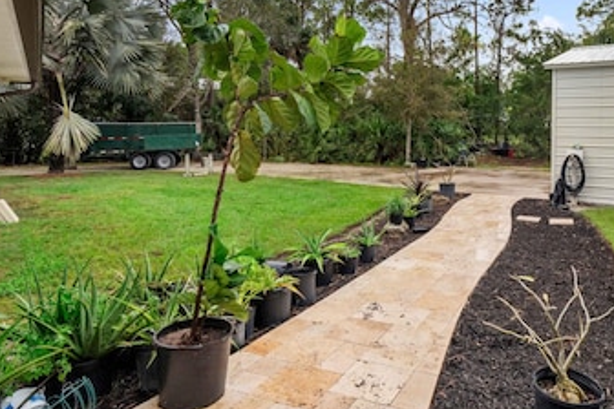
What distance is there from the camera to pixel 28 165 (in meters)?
17.0

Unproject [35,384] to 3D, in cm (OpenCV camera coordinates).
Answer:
(-115, 78, 257)

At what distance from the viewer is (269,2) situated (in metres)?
17.7

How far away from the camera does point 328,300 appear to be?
12.6 feet

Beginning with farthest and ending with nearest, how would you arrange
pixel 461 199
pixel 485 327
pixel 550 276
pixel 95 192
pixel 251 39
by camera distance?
pixel 95 192
pixel 461 199
pixel 550 276
pixel 485 327
pixel 251 39

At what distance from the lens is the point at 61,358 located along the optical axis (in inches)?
103

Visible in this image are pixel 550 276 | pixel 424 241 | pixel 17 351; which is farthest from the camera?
pixel 424 241

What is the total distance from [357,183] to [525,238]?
19.2ft

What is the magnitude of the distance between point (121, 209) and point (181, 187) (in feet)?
8.79

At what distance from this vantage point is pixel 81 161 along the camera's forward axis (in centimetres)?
1676

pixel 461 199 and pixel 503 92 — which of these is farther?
pixel 503 92

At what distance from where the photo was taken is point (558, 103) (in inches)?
289

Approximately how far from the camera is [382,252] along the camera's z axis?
5.14m

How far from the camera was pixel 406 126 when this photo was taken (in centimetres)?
1350

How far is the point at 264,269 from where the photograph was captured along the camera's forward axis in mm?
3339

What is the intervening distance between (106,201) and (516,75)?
13.2m

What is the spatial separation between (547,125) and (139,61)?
12.0 meters

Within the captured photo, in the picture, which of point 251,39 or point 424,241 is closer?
point 251,39

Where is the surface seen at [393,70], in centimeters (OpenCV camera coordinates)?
(252, -386, 1306)

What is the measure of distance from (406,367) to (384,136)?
12.9m

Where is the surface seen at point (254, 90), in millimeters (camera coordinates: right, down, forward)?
(-210, -514, 2160)

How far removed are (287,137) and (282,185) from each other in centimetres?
723

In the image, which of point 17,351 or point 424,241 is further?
point 424,241
